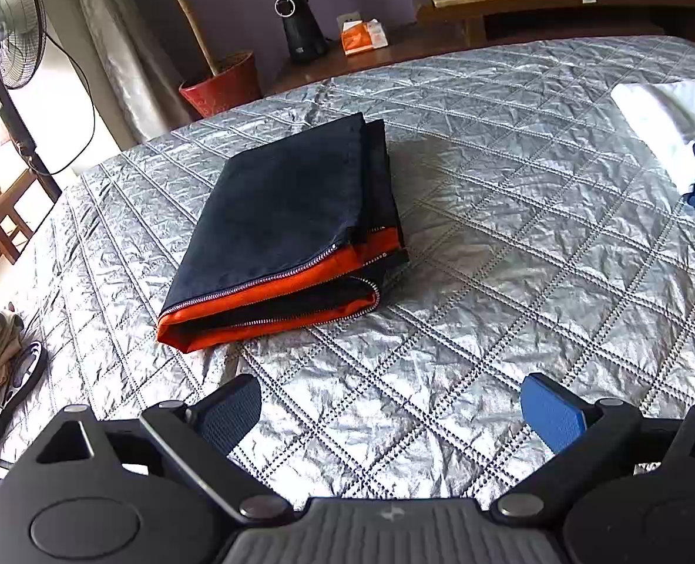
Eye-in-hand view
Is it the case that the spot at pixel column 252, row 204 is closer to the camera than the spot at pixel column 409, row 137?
yes
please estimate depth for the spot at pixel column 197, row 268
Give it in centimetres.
33.7
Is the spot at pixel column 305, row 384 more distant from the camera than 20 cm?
yes
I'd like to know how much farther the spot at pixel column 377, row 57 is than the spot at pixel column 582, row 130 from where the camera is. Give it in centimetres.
68.9
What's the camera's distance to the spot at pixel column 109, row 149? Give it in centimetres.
126.8
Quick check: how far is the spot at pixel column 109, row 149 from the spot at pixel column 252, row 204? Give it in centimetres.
120.0
